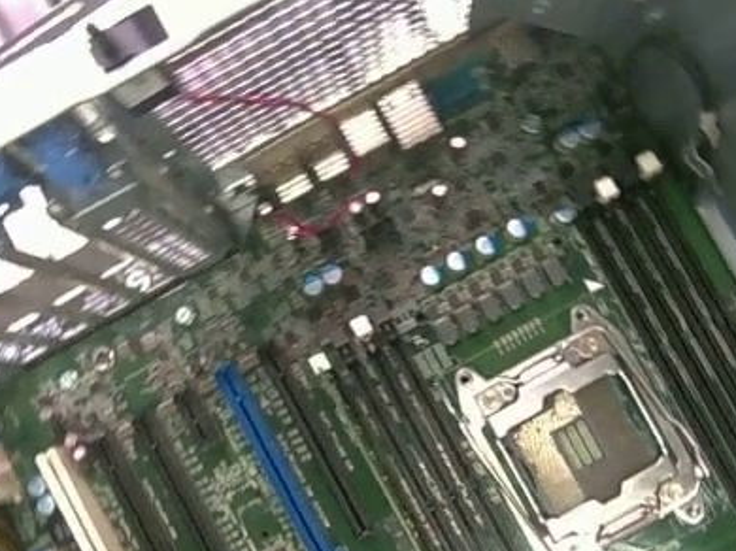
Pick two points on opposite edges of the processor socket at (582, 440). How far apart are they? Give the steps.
Physical size ≈ 8.3 cm
Endpoints: (529, 359), (639, 528)
Size in the image = sqrt((639 - 529)^2 + (528 - 359)^2) = 202 px
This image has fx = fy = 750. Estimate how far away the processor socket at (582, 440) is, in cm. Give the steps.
Distance from the camera = focal length * physical size / size in the image = 750 * 8.3 / 202 = 30.8 cm
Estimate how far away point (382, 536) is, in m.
0.314
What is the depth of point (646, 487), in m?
0.308
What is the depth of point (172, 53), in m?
0.173
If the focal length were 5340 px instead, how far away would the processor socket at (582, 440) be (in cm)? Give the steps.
Distance from the camera = focal length * physical size / size in the image = 5340 * 8.3 / 202 = 219.4 cm
